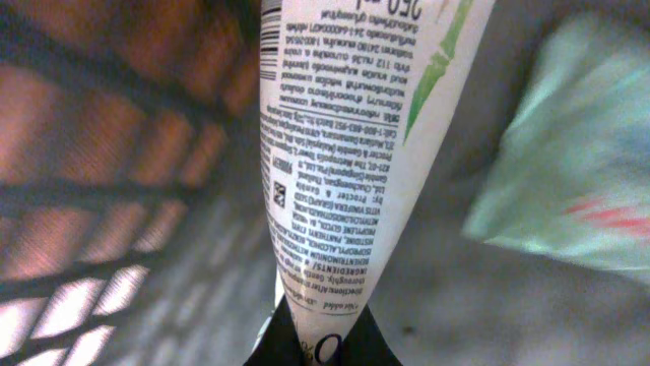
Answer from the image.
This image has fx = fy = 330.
Estimate the real-world distance between the spot at (88, 190) and the spot at (521, 206). Answer in centimetres.
Answer: 15.4 centimetres
Where along the depth axis is the spot at (501, 250), counting from the camera? Answer in centimetres.
Answer: 13.7 centimetres
What is the Euclidean distance between the spot at (502, 85) and the spot at (276, 350)? Answer in centimetres.
Answer: 12.7 centimetres
how far is the spot at (631, 76) from the spot at (501, 250) in real life
Answer in centimetres.
Answer: 7.8 centimetres
In this image, is the spot at (502, 85) over 5.4 centimetres away from the camera? (yes/no)
Answer: yes
What's the z-distance of the spot at (549, 351) from the camera? Answer in centimetres.
Answer: 13.6 centimetres
Who's farther from the camera here, the spot at (88, 190) or the spot at (276, 350)?
Answer: the spot at (88, 190)
Would you say the spot at (631, 76) lies more than 6 centimetres from where the camera is? (yes/no)
Answer: yes
